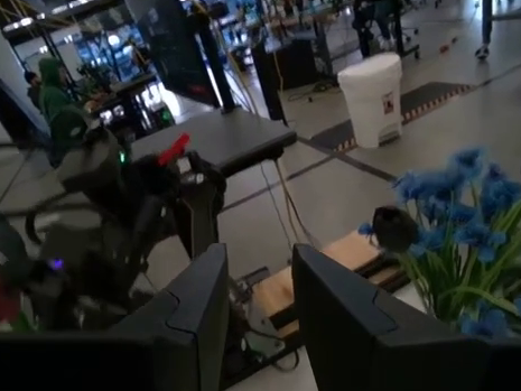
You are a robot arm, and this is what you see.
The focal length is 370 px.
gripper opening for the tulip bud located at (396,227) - 3.5 centimeters
